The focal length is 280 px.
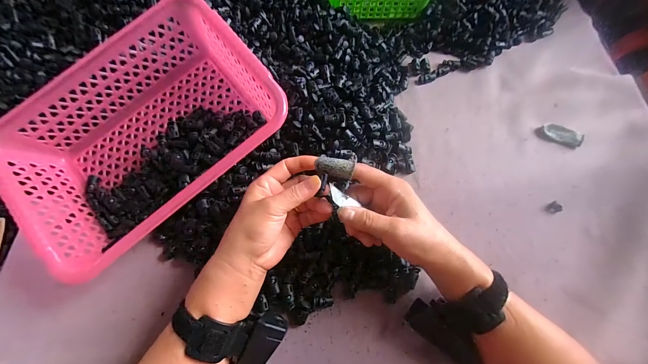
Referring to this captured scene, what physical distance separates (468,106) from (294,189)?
34.7 cm

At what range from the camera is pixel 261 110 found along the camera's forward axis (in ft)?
1.248

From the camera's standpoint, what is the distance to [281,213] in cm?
27.7

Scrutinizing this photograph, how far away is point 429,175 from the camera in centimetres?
40.4

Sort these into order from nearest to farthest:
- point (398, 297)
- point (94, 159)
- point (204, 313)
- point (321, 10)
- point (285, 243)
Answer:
point (204, 313) < point (285, 243) < point (398, 297) < point (94, 159) < point (321, 10)

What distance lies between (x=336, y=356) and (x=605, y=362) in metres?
0.301

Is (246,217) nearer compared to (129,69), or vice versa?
(246,217)

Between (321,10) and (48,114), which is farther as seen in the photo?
(321,10)

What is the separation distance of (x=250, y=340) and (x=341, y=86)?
0.337 metres

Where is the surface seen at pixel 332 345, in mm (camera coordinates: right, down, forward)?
(9, 185, 318)

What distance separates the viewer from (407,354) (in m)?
0.316

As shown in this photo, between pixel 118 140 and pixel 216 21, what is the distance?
21.6cm

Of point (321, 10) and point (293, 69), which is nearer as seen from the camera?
point (293, 69)

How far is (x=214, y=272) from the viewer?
0.262 meters

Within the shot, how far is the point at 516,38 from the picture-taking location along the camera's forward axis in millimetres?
506

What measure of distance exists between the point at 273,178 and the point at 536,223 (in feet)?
1.171

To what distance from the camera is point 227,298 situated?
0.869 feet

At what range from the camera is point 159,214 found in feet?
0.957

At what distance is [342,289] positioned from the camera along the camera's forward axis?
0.338 m

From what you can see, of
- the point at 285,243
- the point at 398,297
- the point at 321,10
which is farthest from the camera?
the point at 321,10

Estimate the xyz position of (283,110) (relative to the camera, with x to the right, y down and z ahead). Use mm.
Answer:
(-44, -78, 307)

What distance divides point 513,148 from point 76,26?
674 mm

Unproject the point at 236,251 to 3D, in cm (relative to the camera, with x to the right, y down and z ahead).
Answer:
(-8.2, 6.5, 26.5)
